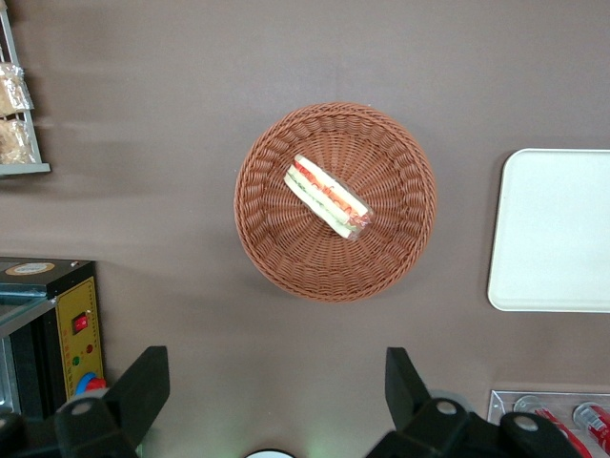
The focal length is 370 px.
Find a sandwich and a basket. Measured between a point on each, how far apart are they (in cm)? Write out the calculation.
Sandwich: pixel (327, 197), depth ≈ 49.1 cm
Basket: pixel (267, 248), depth ≈ 57.8 cm
Difference across the image ≈ 11.4 cm
Depth difference = 57.8 - 49.1 = 8.7 cm
Total distance = sqrt(difference across the image^2 + depth difference^2) = sqrt(11.4^2 + 8.7^2) = 14.3 cm
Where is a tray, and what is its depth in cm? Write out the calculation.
Pixel: (553, 229)
Edge pixels: (548, 149), (548, 311)
Size in the image = 311 - 149 = 162 px
Physical size ≈ 26.9 cm
Depth = focal length * physical size / size in the image = 370 * 26.9 / 162 = 61.4 cm
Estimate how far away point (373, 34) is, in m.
0.536
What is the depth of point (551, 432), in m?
0.093
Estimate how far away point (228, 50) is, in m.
0.544
